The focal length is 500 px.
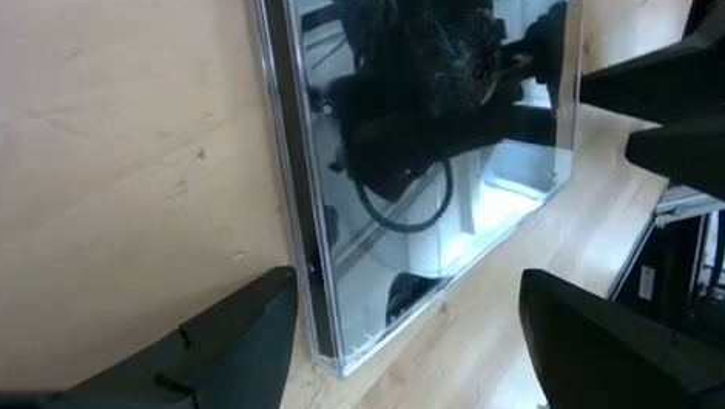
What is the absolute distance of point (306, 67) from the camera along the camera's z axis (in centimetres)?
9.8

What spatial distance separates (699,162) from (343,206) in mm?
130

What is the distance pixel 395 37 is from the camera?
0.116 m

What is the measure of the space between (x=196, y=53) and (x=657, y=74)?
206 millimetres

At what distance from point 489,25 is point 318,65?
0.233 feet

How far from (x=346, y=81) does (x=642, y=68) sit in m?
0.166

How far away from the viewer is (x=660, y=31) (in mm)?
306

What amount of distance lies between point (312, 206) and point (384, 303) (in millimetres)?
41

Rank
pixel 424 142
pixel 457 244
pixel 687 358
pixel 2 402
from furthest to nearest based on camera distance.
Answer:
1. pixel 457 244
2. pixel 424 142
3. pixel 687 358
4. pixel 2 402

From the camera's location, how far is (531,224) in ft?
0.683

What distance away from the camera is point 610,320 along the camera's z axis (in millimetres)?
79

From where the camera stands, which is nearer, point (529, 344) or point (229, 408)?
point (229, 408)

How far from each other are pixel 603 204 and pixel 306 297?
0.750ft

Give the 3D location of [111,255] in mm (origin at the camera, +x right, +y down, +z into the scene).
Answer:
(-40, 8, 79)

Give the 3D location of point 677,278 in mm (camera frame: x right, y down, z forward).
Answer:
(350, 82, 548)

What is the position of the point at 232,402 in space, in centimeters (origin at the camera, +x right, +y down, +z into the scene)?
(-1.8, 2.8, 7.0)

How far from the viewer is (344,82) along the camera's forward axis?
0.348ft

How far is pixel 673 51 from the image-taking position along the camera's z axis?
21.3 cm

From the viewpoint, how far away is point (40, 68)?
6.7cm

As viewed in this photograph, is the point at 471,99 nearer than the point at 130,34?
No

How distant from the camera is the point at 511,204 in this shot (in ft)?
0.600

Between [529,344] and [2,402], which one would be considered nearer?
[2,402]

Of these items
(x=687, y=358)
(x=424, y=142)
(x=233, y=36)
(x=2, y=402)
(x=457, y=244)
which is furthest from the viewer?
(x=457, y=244)
